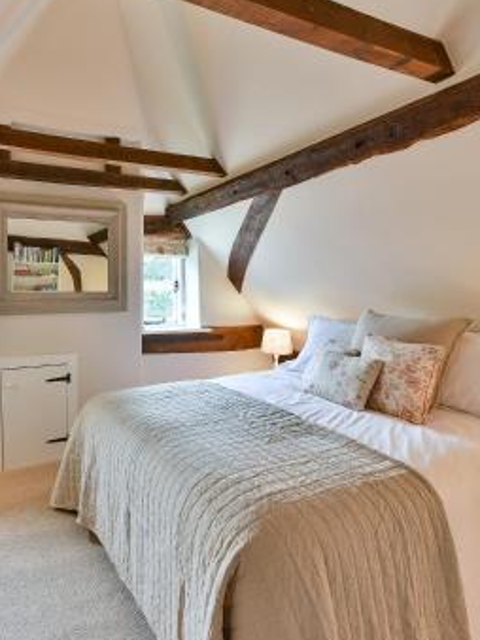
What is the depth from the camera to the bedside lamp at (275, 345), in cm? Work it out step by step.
Edge pixels: (276, 327), (276, 367)
True size across the view ≈ 35.6 cm
Size in pixels = 367 - 327 = 40 px
Focal length ≈ 460 px
Depth = focal length × true size / size in pixels = 460 × 35.6 / 40 = 409.4 cm
